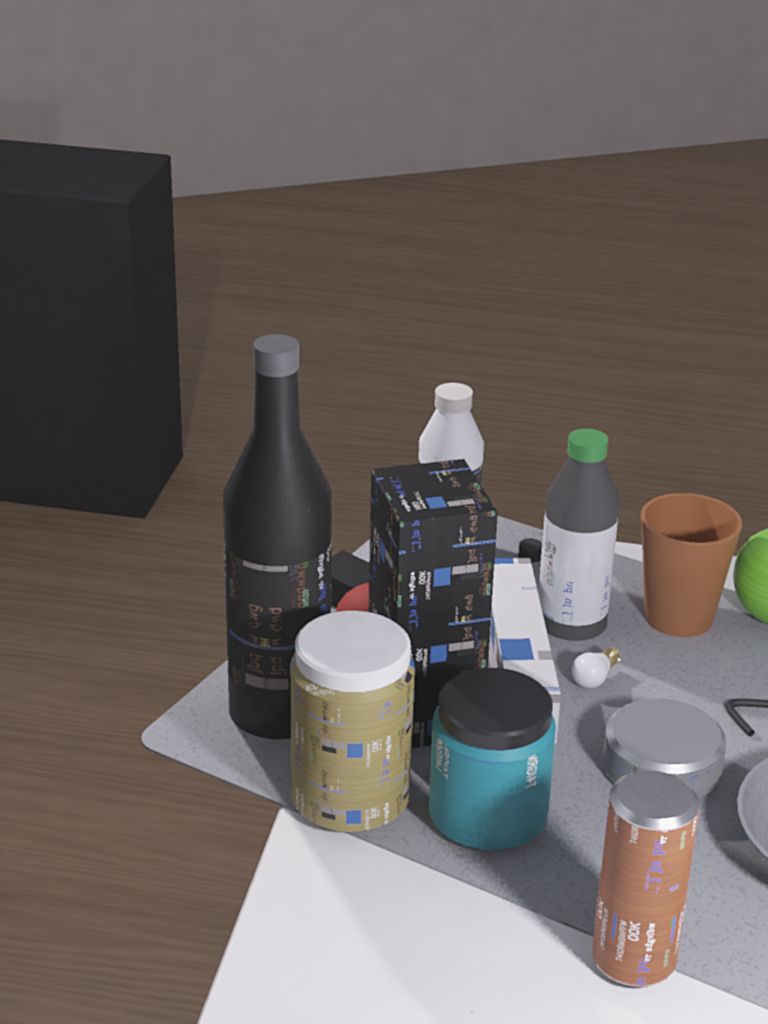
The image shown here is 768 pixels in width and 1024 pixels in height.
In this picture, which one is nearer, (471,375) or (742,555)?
(742,555)

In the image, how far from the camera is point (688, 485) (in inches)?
115.25

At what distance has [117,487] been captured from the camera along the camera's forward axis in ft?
9.11

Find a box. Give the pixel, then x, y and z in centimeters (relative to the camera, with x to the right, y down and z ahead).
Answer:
[433,572], at (3.4, 4.2, 123.7)

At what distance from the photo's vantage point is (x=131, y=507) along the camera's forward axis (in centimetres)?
278.9

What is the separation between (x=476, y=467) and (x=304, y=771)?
0.36 meters

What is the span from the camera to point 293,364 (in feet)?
3.92

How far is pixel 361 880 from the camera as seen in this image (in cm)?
119.5

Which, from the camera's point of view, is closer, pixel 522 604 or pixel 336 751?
pixel 336 751

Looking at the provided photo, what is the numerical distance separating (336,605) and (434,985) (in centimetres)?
41.9

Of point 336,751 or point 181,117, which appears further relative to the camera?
point 181,117

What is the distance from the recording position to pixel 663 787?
42.18 inches

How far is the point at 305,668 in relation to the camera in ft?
3.86

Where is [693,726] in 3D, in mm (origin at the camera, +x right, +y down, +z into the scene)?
(221, 153, 1285)

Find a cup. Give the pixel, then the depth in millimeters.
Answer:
[686, 567], 1399 millimeters

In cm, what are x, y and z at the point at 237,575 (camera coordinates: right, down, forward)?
(-10.2, 4.4, 125.9)

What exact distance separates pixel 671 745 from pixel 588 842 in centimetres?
9.5

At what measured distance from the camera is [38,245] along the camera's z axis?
8.503ft

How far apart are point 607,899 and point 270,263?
271.2 cm
